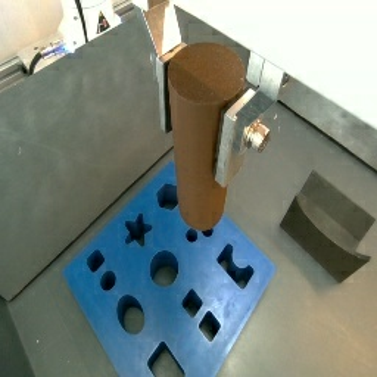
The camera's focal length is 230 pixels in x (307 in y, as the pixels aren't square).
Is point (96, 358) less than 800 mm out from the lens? yes
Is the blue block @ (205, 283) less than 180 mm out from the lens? no
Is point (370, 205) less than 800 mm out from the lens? yes
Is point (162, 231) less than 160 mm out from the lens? no
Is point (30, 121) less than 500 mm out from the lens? yes
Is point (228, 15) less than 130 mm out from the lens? yes
